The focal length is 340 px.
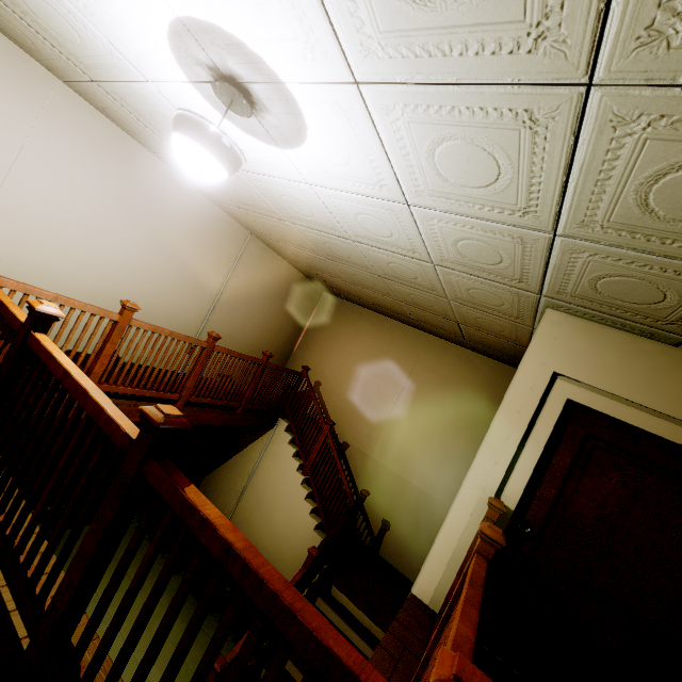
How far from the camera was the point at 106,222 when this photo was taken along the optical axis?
4.30 metres

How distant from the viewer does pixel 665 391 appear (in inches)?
103

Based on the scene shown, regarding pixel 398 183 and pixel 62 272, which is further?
pixel 62 272

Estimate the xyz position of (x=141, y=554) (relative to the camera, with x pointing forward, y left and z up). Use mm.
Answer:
(5828, 3415, -3652)

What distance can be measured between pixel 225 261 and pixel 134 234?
4.99ft

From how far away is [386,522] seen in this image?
6562 mm

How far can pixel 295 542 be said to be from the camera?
223 inches

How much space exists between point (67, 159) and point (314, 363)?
5592mm

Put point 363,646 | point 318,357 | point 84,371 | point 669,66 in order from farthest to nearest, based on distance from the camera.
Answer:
point 318,357 > point 363,646 > point 84,371 > point 669,66

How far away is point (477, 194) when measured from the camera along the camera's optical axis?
2.04 m

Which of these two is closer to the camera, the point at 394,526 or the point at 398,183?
the point at 398,183

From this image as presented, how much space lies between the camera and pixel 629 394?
2.69 m

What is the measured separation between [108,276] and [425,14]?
479cm

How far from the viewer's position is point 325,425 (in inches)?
237

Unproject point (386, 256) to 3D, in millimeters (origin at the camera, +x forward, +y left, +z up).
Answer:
(3850, -511, 956)

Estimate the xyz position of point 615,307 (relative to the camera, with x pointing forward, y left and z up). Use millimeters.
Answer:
(2516, -2024, 248)

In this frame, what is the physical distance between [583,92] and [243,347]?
6.61 m

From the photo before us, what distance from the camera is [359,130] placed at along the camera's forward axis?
200 centimetres

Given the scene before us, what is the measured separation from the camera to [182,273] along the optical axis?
5.38 m

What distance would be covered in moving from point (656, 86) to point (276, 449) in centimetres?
629

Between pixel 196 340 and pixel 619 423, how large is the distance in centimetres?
439

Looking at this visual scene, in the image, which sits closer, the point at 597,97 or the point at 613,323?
the point at 597,97

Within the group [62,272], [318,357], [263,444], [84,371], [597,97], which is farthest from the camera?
[318,357]
